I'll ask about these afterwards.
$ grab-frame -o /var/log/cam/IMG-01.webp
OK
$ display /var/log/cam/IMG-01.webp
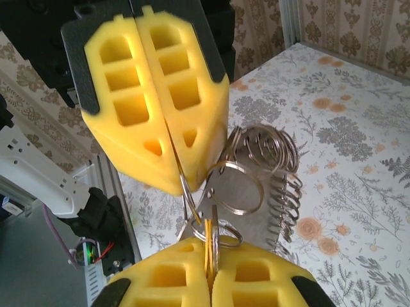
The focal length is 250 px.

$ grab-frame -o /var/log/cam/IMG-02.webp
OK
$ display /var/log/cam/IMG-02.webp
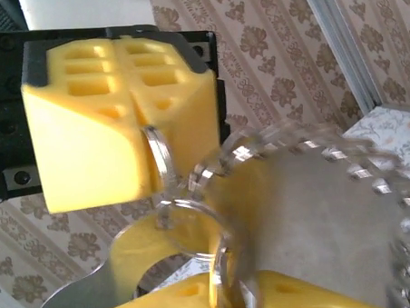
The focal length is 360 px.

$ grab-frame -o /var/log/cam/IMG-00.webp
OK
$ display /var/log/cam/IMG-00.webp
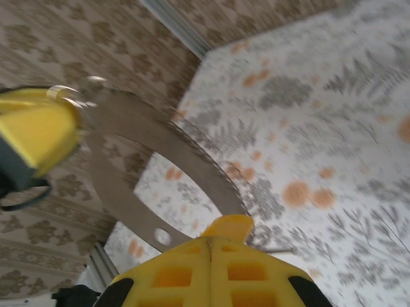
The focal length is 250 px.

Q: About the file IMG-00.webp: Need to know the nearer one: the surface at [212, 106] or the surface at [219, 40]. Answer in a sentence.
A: Of the surface at [212, 106] and the surface at [219, 40], the one in front from the camera's view is the surface at [212, 106].
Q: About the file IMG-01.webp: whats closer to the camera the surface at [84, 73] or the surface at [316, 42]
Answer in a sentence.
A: In the depth comparison of the surface at [84, 73] and the surface at [316, 42], the closer one is the surface at [84, 73].
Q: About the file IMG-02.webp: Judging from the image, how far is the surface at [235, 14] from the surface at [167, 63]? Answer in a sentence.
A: The straight-line distance between the surface at [235, 14] and the surface at [167, 63] is 0.699 metres.
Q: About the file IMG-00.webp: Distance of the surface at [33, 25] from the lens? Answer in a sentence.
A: The camera is separated from the surface at [33, 25] by 0.615 metres.
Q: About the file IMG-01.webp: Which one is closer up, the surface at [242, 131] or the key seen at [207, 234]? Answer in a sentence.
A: From the camera's viewpoint, the closer of the surface at [242, 131] and the key seen at [207, 234] is the key seen at [207, 234].
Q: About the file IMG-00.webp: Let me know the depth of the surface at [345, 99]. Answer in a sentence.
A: The surface at [345, 99] is at a depth of 0.392 metres.
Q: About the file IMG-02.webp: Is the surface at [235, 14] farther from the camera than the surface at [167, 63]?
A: Yes.
